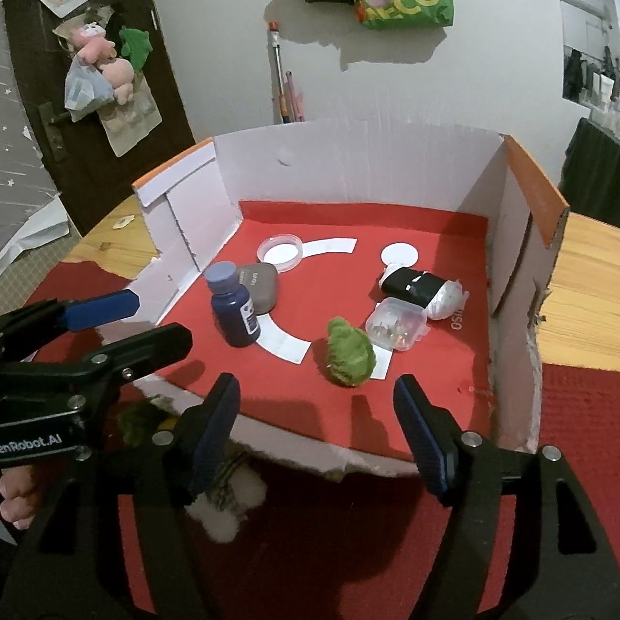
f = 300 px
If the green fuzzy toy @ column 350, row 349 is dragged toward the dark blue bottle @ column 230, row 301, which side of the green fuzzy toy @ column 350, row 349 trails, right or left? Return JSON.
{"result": "right"}
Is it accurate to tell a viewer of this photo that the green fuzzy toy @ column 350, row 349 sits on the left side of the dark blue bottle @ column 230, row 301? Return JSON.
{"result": "no"}
